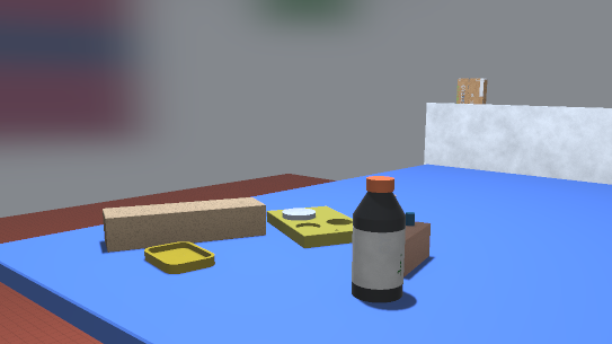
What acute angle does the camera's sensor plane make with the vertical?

Roughly 9°.

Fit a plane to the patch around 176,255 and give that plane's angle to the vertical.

Roughly 90°.

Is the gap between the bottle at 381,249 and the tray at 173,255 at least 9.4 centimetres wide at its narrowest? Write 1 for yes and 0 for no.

1

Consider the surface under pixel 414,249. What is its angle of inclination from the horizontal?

Roughly 90°.

